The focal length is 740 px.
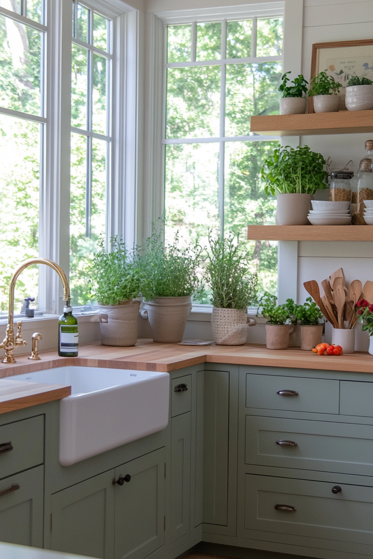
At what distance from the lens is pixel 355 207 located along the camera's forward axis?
354 centimetres

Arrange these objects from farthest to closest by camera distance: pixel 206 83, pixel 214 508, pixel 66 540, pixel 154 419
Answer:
pixel 206 83 → pixel 214 508 → pixel 154 419 → pixel 66 540

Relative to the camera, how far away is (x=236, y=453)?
326 centimetres

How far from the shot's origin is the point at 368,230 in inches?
133

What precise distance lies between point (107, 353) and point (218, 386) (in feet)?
1.68

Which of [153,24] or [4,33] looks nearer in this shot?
[4,33]

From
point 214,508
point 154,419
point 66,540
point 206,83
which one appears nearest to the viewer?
point 66,540

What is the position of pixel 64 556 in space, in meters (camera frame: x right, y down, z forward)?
(-0.12, 0.27, 0.74)

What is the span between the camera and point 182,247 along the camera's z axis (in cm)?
404

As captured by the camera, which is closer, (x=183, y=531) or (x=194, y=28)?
(x=183, y=531)

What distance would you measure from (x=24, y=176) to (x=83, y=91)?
704 millimetres

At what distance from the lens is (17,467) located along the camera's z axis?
6.93 feet

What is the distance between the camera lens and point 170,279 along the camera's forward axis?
11.9 feet

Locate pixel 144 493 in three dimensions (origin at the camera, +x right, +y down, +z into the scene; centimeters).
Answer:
(-16, 81, 281)

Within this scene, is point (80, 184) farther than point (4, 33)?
Yes

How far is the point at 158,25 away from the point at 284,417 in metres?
2.29

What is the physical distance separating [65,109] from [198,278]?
3.82 feet

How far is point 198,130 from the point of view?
4.04 meters

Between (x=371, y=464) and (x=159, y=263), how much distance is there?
1.36m

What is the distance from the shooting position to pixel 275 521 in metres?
3.19

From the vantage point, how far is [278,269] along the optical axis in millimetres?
3796

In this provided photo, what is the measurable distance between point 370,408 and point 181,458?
2.66 ft

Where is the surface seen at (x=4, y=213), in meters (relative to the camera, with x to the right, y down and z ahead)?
(-0.76, -0.28, 3.12)
